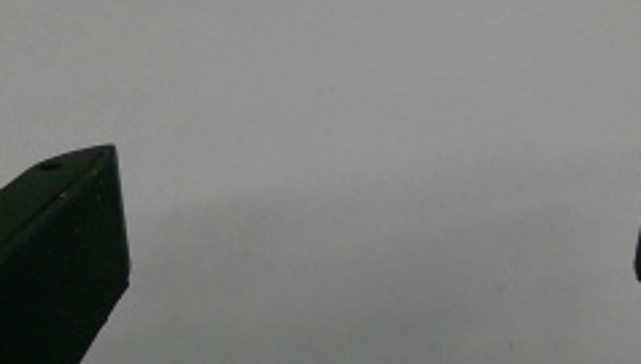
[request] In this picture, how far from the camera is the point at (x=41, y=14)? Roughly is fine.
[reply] Roughly 20 centimeters
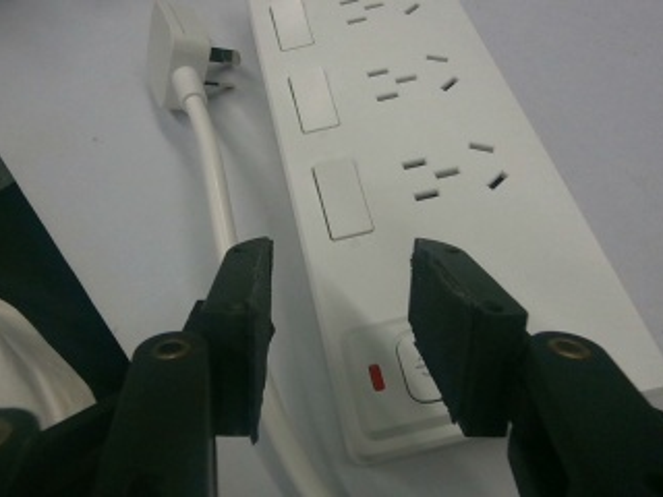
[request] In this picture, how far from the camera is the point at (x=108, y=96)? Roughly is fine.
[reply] Roughly 21 centimeters
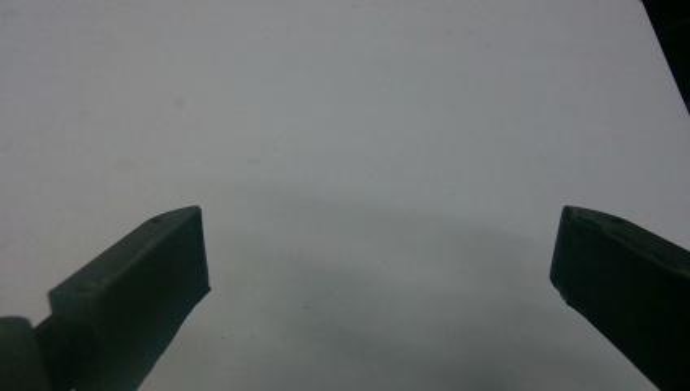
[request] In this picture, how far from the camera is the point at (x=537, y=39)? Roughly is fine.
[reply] Roughly 21 centimeters
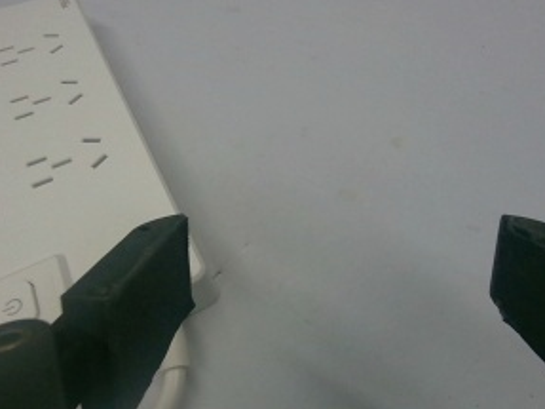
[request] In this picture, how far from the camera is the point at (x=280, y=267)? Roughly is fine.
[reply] Roughly 17 centimeters
